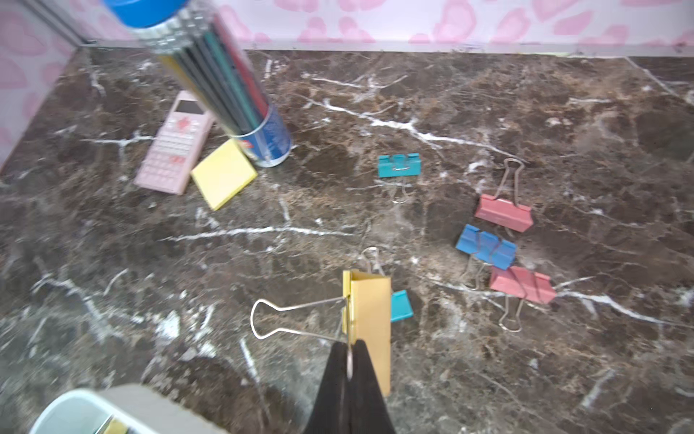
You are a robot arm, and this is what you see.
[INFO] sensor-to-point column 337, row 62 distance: 39 cm
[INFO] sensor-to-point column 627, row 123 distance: 28 cm
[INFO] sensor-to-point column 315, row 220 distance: 31 cm
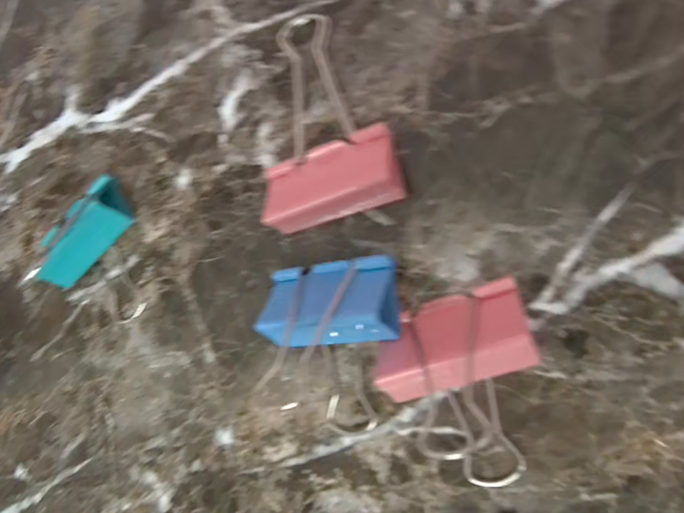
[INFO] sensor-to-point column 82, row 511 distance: 24 cm
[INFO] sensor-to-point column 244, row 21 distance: 22 cm
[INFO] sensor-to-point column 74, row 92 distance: 26 cm
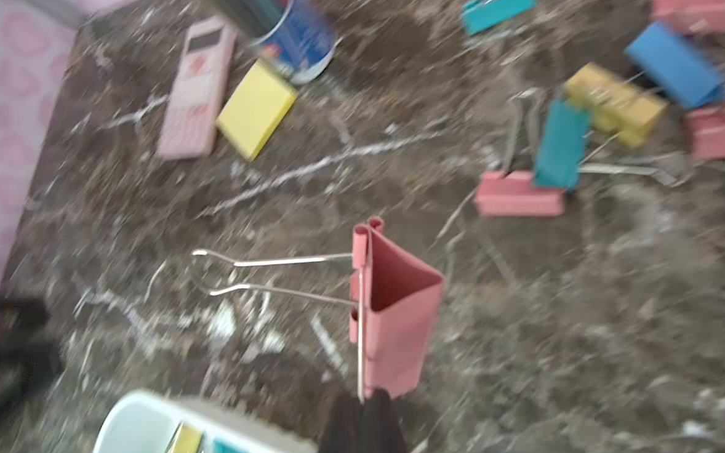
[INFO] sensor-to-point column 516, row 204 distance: 27 cm
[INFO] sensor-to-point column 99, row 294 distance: 49 cm
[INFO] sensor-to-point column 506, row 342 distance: 27 cm
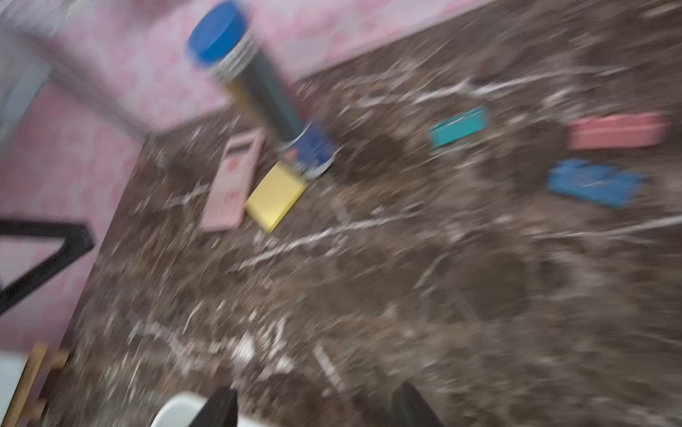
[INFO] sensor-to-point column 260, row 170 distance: 49 cm
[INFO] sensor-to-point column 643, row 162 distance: 28 cm
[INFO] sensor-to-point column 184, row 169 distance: 60 cm
